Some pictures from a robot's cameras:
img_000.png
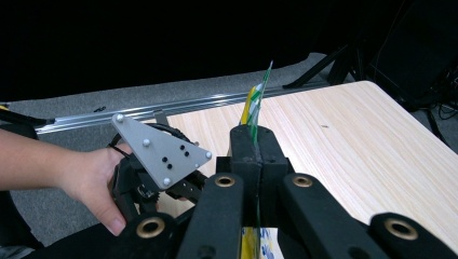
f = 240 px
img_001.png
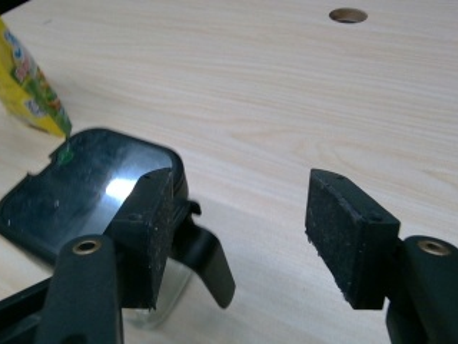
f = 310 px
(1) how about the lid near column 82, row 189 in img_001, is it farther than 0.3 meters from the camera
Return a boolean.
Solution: false
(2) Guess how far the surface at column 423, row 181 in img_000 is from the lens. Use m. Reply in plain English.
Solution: Measured from the camera, the surface at column 423, row 181 in img_000 is 0.40 meters away.
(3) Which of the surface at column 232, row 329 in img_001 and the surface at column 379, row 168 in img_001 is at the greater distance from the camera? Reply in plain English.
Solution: Of the surface at column 232, row 329 in img_001 and the surface at column 379, row 168 in img_001, the camera is farther from the surface at column 379, row 168 in img_001.
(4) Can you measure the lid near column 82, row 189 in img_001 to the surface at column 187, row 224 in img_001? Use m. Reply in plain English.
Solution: The straight-line distance between the lid near column 82, row 189 in img_001 and the surface at column 187, row 224 in img_001 is 0.05 meters.
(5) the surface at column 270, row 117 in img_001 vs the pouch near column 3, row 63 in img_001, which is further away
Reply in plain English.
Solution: Of the pair the surface at column 270, row 117 in img_001 and the pouch near column 3, row 63 in img_001, the one farther out is the surface at column 270, row 117 in img_001.
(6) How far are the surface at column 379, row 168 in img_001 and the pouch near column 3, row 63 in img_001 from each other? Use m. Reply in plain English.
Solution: The surface at column 379, row 168 in img_001 and the pouch near column 3, row 63 in img_001 are 0.31 meters apart.
